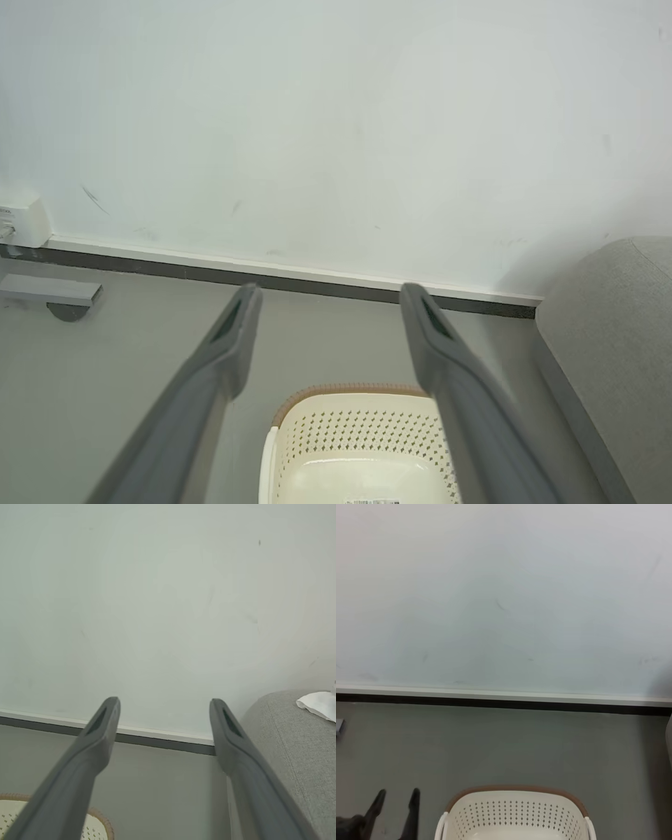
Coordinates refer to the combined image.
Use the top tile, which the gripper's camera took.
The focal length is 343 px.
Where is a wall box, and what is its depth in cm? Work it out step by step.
Position in the image: (15, 217)
Edge pixels: (4, 190), (29, 247)
Span in the image = sqrt((29 - 4)**2 + (247 - 190)**2) = 62 px
Actual span ~ 11.1 cm
Distance from the camera = focal length * actual span / span in the image = 343 * 11.1 / 62 = 61.4 cm
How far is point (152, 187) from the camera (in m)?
0.62
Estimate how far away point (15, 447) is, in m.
0.46
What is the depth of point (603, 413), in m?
0.50
